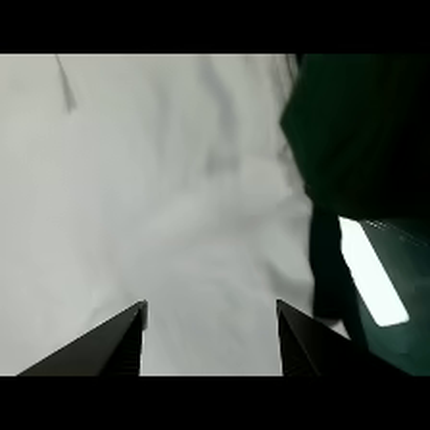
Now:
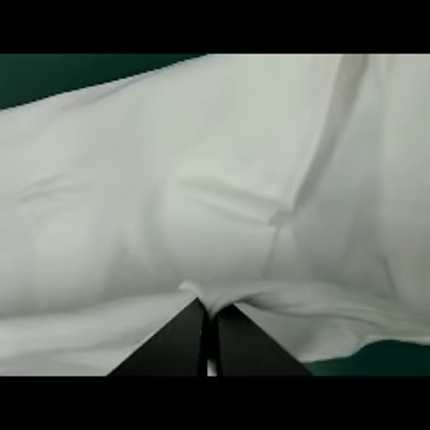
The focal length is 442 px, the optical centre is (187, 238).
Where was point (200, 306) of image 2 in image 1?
on the gripper
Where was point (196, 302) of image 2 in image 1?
on the gripper
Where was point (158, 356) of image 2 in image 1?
on the gripper
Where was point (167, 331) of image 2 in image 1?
on the gripper
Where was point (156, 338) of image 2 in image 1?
on the gripper
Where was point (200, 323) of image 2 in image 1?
on the gripper
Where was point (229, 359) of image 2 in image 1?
on the gripper
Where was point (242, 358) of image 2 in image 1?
on the gripper
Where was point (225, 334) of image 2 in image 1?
on the gripper
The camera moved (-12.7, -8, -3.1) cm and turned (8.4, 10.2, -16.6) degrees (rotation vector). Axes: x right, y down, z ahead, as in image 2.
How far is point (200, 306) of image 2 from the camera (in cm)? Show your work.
Same point in image 1: it moves with the camera, so can't triangulate
Depth ≈ 15.3 cm
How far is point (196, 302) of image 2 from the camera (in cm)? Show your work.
Same point in image 1: it moves with the camera, so can't triangulate
Depth ≈ 15.7 cm
